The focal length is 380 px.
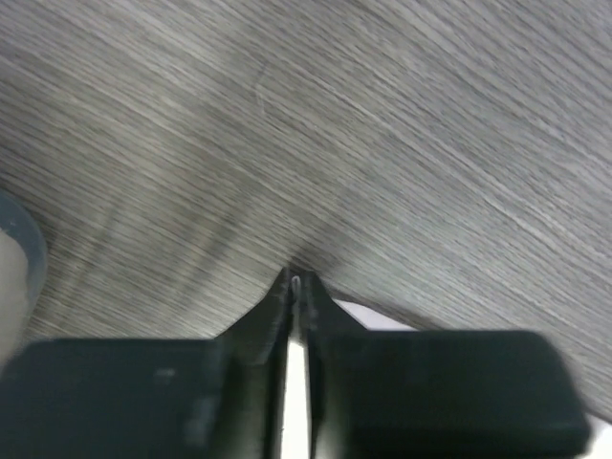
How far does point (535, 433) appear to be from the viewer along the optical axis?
0.097 ft

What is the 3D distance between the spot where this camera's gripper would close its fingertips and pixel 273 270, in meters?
0.01

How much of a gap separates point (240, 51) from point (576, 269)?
15.4 centimetres

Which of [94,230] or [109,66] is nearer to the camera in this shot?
[109,66]

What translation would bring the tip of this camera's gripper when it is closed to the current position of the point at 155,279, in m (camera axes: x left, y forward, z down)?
(0.058, 0.003, 0.001)

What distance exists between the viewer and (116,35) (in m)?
0.12

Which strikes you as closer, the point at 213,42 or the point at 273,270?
the point at 213,42

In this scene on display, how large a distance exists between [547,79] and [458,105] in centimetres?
3.1

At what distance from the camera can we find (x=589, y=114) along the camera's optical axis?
0.427 ft

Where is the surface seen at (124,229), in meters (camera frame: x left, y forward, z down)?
(0.071, 0.145, -0.001)

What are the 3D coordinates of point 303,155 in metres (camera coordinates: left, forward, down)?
(0.001, 0.135, -0.027)

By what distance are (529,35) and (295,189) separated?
93 millimetres

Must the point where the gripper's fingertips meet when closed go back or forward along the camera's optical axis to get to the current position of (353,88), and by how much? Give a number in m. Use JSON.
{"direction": "back", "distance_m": 0.022}

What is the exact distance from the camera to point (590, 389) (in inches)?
6.79

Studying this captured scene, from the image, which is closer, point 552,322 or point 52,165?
point 52,165

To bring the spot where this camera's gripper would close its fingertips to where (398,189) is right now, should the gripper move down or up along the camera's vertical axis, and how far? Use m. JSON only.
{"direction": "up", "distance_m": 0.034}

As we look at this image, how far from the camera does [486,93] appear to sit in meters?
0.13

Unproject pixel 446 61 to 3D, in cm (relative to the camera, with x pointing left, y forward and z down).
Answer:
(-4.6, 12.4, -5.7)

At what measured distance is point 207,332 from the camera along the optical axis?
162 mm

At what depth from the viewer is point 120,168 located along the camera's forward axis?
5.38 inches

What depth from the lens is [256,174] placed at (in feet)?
0.45

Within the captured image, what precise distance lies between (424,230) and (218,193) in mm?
80

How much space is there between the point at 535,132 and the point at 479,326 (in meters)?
0.08

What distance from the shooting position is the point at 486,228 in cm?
14.5

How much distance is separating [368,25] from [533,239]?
10.2 centimetres
